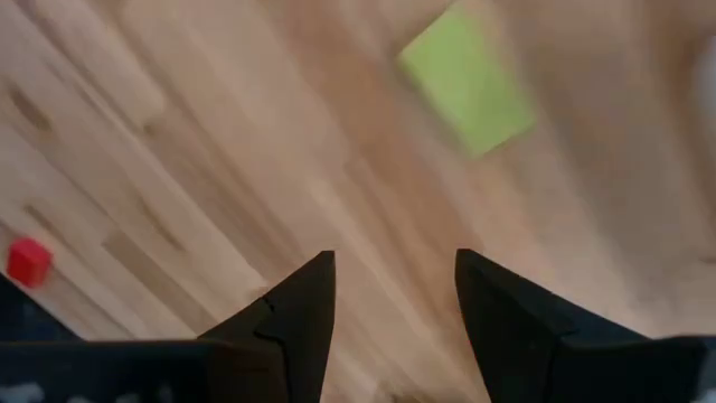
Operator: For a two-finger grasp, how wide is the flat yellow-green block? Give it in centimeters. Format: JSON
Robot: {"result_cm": 3.5}
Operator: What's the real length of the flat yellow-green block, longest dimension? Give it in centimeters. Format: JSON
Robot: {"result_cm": 6.5}
